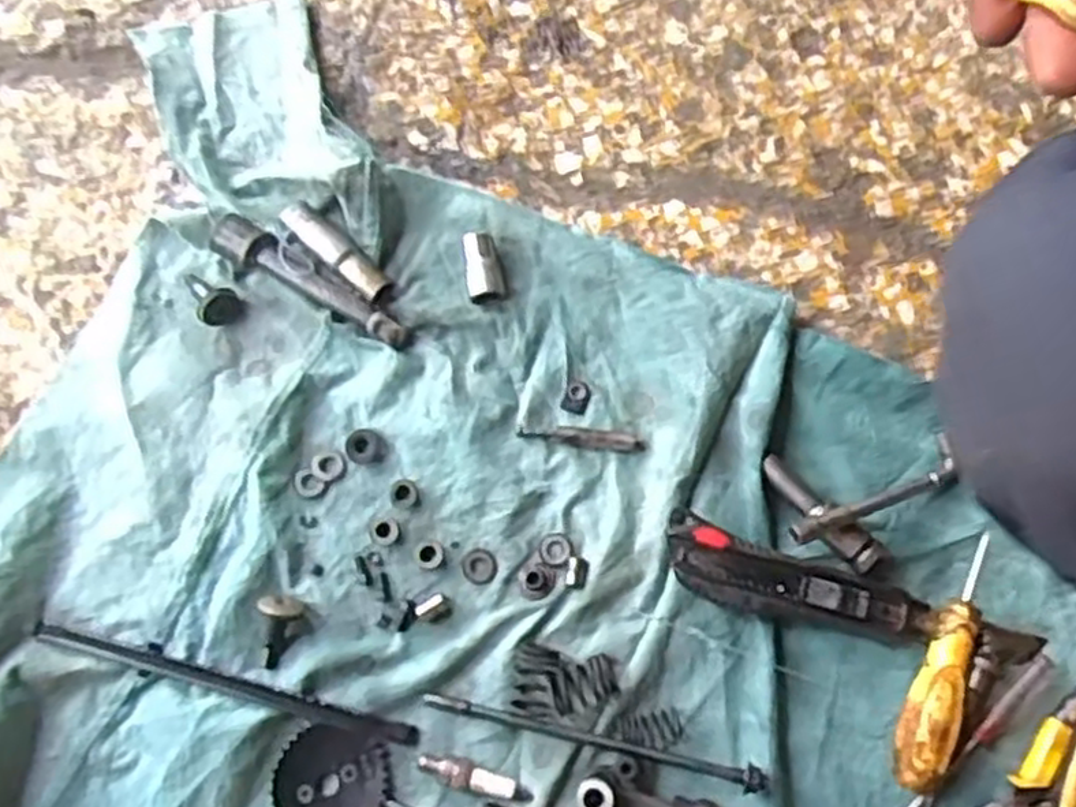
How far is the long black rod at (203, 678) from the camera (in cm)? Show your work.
Opposite edges: (35, 628), (418, 740)
Actual size: about 21.0 cm
Size in the image = sqrt((418 - 35)^2 + (740 - 628)^2) = 399 px
Focal length: about 930 px
Distance from the camera = focal length * actual size / size in the image = 930 * 21.0 / 399 = 48.9 cm
